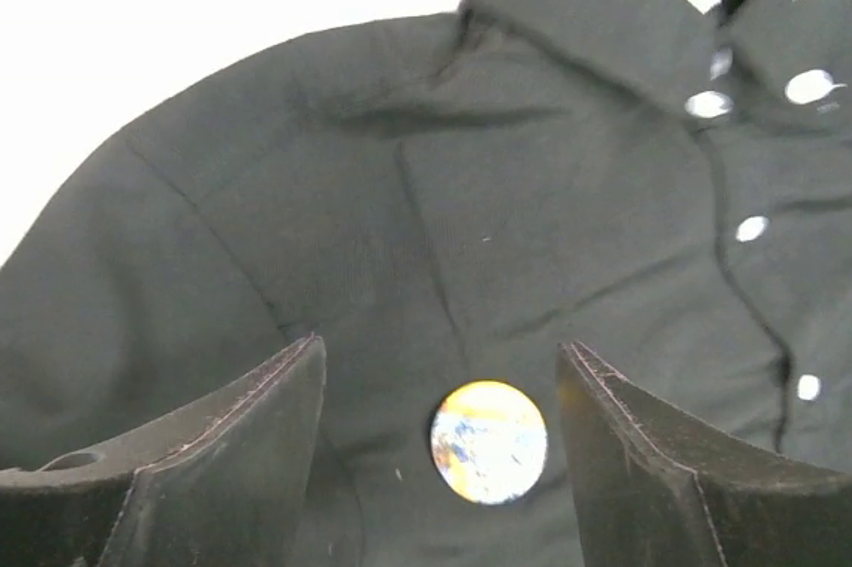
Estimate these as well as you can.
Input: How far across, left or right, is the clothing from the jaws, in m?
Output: 0.005 m left or so.
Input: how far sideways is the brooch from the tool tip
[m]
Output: Roughly 0.017 m right.
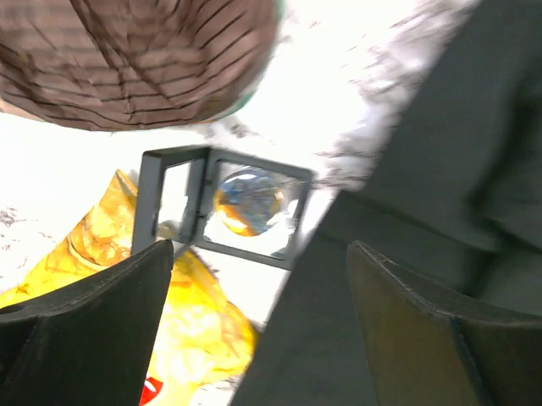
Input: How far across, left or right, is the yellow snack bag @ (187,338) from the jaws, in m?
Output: 0.049 m left or so.
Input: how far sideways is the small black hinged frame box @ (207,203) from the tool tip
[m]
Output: Roughly 0.038 m left.
